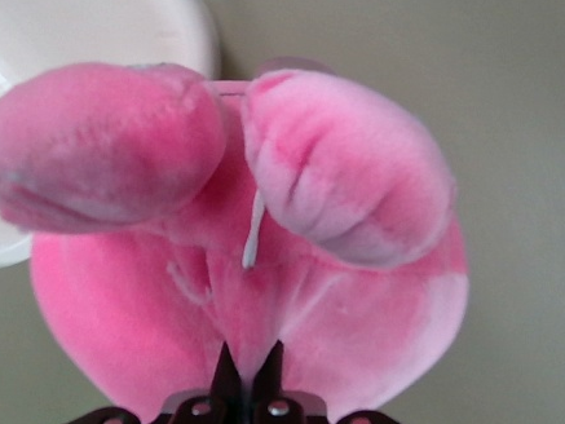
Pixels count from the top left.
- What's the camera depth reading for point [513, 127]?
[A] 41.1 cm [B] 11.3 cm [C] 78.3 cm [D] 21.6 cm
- A
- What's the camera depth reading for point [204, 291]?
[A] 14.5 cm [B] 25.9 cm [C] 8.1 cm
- A
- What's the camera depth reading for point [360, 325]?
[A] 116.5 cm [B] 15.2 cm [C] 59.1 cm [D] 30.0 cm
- B
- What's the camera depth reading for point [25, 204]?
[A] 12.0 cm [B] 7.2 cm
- A
